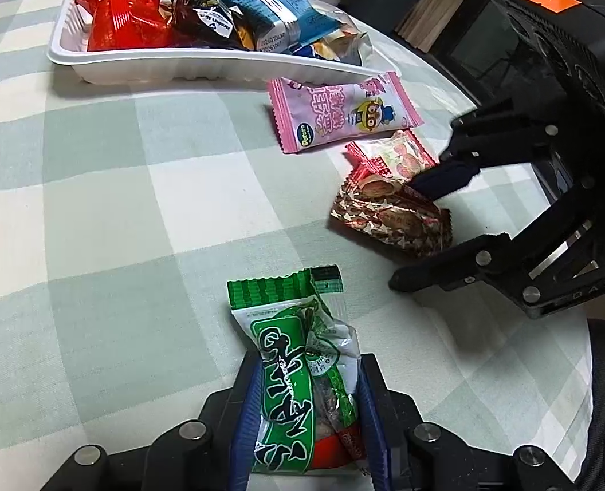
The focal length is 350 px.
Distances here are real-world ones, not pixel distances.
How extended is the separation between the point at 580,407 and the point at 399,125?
0.790 feet

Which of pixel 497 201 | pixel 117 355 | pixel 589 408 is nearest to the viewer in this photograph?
pixel 117 355

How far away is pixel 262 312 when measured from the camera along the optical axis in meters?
0.119

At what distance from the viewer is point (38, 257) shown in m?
0.106

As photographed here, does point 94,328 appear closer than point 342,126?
Yes

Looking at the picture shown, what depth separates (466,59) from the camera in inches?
92.14

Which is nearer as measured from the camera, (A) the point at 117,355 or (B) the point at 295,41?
(A) the point at 117,355

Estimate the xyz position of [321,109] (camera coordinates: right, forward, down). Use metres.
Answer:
(0.011, 0.192, -0.079)

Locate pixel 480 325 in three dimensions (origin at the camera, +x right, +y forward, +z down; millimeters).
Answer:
(100, 174, 43)

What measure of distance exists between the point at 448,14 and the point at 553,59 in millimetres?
2622

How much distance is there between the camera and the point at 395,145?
0.224 metres

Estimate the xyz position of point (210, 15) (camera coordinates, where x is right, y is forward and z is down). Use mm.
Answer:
(-57, 179, -144)

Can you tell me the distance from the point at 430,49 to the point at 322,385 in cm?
285.9

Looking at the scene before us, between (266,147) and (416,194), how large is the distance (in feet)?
0.281

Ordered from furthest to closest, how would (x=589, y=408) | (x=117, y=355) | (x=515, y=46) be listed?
(x=515, y=46), (x=589, y=408), (x=117, y=355)

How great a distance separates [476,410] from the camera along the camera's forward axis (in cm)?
14.0

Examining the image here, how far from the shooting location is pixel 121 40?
173mm

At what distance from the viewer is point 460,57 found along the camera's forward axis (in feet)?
7.648

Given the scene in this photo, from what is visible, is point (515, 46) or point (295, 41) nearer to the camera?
point (295, 41)

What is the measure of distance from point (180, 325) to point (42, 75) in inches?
7.47

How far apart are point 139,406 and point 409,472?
82 millimetres

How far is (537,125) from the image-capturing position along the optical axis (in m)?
0.141

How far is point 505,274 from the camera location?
12.7cm
